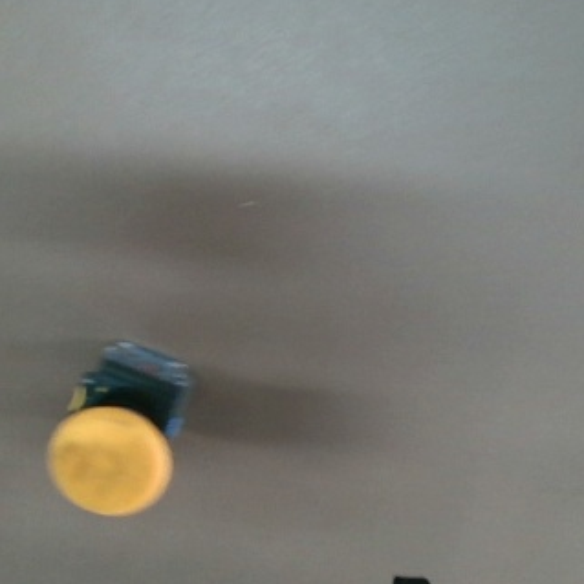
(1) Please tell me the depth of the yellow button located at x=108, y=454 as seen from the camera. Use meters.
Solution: 0.23 meters
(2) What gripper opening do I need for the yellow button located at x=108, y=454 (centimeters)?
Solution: 4 centimeters
